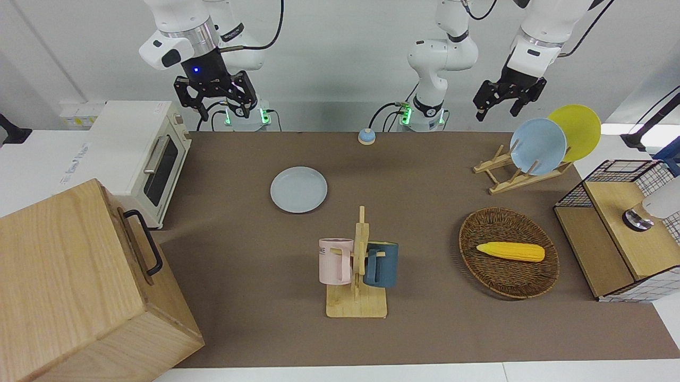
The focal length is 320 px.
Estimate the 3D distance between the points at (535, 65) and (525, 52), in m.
0.032
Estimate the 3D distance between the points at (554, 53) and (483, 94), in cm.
14.6
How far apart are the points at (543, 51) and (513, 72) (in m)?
0.071
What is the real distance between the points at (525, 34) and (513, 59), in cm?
5.4
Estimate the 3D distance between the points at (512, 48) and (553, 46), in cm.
6.8
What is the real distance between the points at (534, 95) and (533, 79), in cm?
9.4
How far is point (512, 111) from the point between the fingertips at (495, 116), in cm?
4.4
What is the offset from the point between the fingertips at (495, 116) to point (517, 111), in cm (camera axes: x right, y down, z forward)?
4.5, -1.0, -1.3
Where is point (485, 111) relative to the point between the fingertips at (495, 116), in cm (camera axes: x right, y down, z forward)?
-4.4, -0.2, -4.1
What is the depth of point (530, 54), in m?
0.589
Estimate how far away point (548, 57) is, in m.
0.584
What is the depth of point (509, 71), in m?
0.665
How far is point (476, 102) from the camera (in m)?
0.730
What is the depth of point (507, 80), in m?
0.677
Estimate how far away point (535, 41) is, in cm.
59.1
